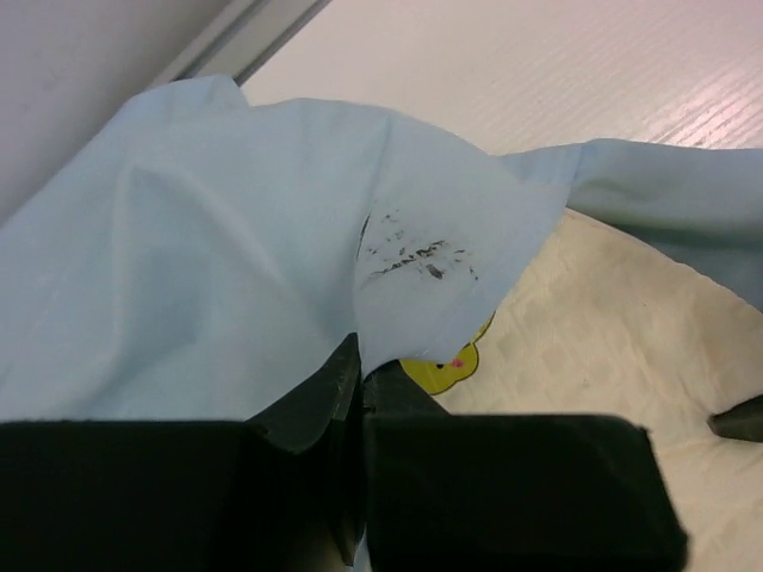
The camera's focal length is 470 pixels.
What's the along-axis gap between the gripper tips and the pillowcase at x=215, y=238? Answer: 9.3 centimetres
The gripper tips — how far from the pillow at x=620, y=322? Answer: 11.3 centimetres
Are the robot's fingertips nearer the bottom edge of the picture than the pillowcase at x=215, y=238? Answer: yes
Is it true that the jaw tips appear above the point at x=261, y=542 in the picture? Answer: yes
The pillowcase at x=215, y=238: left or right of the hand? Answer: left
